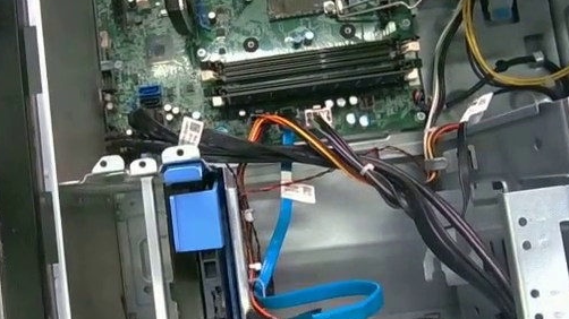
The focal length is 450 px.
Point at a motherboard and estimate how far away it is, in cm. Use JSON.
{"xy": [248, 3], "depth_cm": 35.5}
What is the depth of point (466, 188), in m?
0.26
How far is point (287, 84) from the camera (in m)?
0.34
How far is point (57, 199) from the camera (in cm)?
20.1
